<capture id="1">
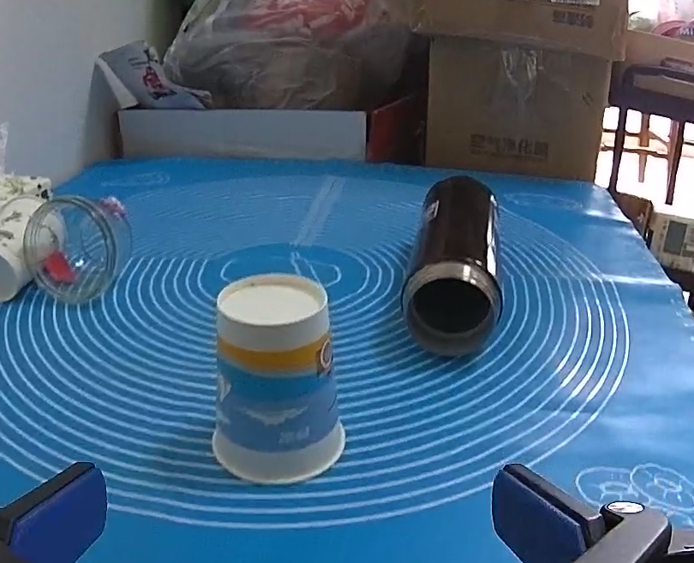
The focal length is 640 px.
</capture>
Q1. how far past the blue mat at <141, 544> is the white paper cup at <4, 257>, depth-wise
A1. 18.6 cm

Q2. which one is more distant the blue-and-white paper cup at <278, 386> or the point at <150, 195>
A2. the point at <150, 195>

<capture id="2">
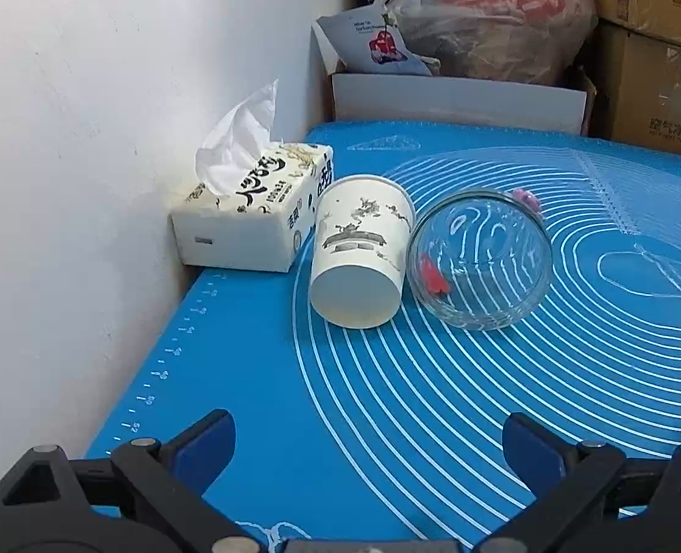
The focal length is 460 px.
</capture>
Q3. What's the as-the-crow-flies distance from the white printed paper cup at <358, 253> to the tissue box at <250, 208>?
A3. 9.4 cm

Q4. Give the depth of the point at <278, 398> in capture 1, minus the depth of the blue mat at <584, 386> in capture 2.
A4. 6.8 cm

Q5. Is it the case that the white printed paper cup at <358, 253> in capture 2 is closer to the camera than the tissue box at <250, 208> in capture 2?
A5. yes

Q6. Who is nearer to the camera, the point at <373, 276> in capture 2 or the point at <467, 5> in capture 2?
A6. the point at <373, 276> in capture 2

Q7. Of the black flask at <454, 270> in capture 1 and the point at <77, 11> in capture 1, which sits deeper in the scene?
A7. the point at <77, 11> in capture 1

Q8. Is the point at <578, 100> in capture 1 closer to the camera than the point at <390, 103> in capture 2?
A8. no

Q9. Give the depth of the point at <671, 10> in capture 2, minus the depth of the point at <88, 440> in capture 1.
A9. 7.3 cm

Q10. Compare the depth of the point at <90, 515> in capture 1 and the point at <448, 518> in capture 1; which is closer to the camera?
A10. the point at <90, 515> in capture 1

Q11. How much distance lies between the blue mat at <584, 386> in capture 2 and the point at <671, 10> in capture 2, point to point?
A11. 54.0 cm

